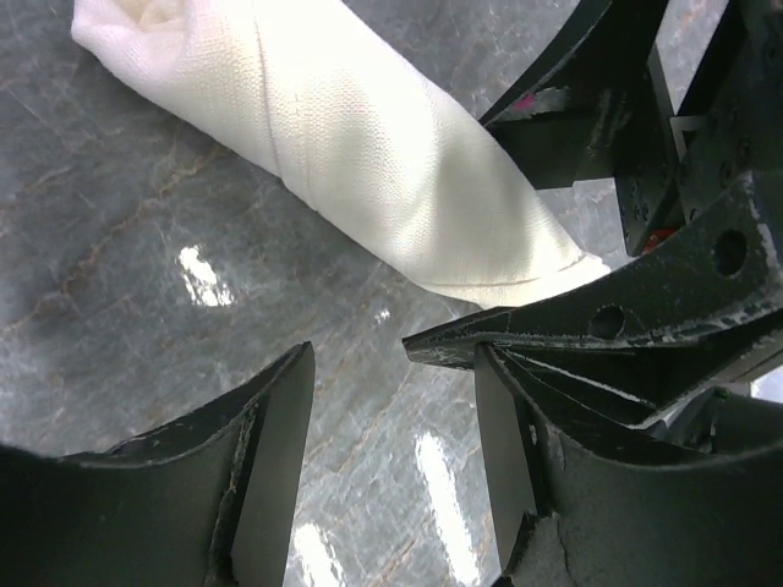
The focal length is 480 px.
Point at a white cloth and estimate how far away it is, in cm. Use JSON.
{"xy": [289, 80], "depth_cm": 12.6}
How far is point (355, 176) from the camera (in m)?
0.147
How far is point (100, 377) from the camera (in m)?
0.139
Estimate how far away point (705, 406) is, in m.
0.404
